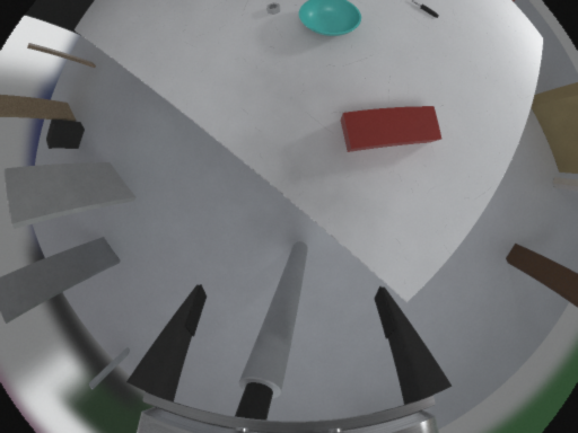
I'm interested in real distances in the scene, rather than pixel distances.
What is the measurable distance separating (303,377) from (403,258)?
1.769 meters

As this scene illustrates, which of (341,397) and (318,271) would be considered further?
(341,397)

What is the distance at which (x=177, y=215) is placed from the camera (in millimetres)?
1274

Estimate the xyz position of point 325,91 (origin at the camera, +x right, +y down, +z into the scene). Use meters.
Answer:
(0.046, -0.157, 0.225)

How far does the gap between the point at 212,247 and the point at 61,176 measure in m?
1.247

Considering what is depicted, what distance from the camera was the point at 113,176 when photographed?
1232 millimetres

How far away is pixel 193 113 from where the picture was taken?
253 millimetres

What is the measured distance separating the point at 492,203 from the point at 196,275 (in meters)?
2.183

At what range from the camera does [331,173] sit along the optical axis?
244 mm

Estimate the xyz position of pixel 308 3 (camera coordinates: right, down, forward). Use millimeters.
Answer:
(28, -297, 178)

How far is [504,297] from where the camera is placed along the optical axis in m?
1.028

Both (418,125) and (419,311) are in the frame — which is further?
(419,311)

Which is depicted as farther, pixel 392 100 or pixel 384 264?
pixel 384 264

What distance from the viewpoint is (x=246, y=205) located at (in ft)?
3.905

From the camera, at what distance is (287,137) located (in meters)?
0.243

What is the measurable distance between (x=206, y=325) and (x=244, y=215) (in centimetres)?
100.5

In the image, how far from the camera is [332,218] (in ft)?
0.833
